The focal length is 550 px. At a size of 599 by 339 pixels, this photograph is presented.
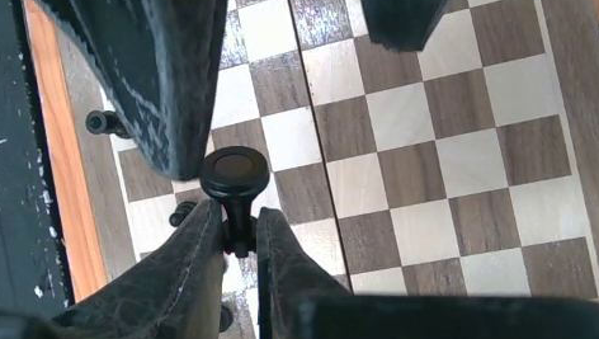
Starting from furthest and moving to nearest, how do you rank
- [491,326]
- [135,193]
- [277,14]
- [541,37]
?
[135,193] → [277,14] → [541,37] → [491,326]

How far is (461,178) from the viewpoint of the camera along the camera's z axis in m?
0.284

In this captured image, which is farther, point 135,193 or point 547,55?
point 135,193

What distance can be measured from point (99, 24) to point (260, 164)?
6.1 centimetres

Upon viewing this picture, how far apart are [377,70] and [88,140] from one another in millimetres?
174

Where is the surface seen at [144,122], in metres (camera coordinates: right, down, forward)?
(-0.027, -0.008, 0.092)

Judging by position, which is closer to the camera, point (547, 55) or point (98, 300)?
point (98, 300)

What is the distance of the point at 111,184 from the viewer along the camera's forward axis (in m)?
0.318

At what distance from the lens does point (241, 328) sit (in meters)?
0.310

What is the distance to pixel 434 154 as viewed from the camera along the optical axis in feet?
0.935

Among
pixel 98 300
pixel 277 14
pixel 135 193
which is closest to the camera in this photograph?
pixel 98 300

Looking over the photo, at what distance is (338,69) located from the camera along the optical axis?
290 millimetres

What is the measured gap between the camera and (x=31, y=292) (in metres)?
0.361

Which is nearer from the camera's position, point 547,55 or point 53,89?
point 547,55

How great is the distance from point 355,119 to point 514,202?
8.9 cm

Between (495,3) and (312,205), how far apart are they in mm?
138

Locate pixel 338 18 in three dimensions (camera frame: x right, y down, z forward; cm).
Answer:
(2.0, -8.0, 28.8)

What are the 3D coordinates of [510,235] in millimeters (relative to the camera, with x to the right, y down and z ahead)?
(105, 33, 282)

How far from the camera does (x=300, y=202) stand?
0.979 feet

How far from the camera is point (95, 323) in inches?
2.84

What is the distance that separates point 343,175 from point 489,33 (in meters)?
0.102

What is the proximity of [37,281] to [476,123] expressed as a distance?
0.296 m

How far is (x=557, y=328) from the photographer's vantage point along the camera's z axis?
35mm
